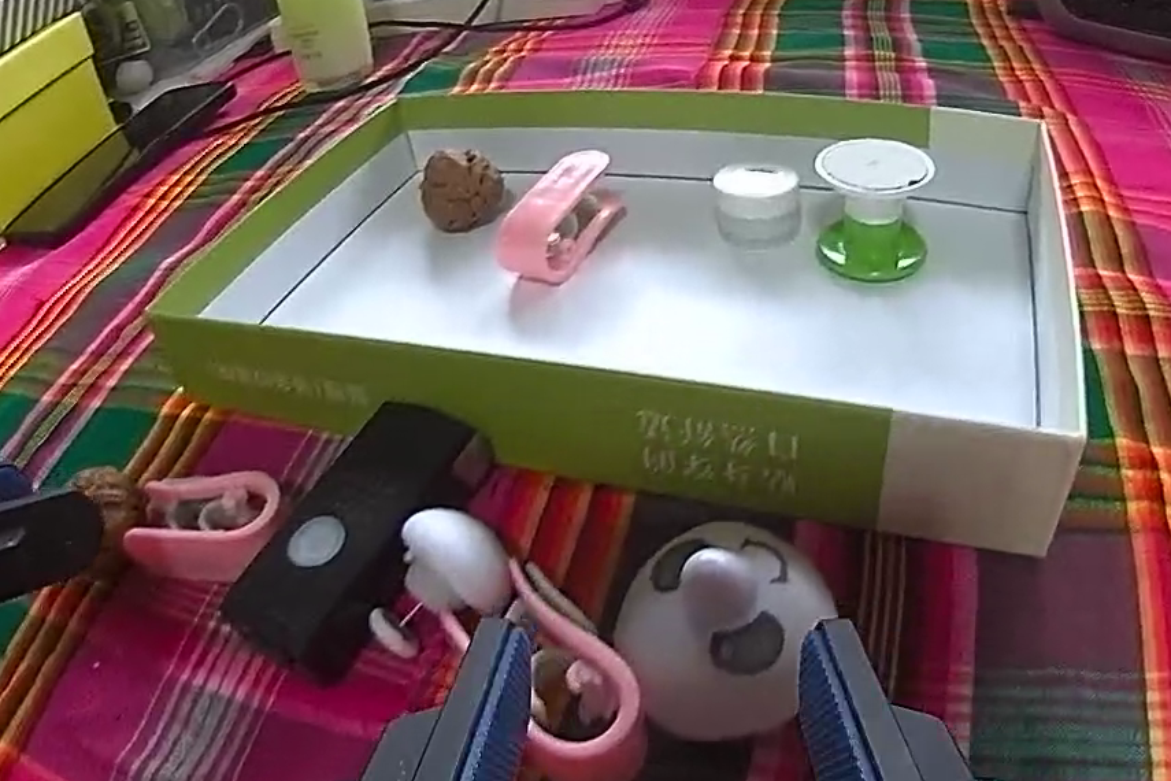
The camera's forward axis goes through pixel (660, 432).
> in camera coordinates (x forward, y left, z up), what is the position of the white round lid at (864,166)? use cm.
(22.4, -5.9, 7.5)
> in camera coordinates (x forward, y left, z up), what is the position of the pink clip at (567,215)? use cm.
(24.4, 2.6, 6.4)
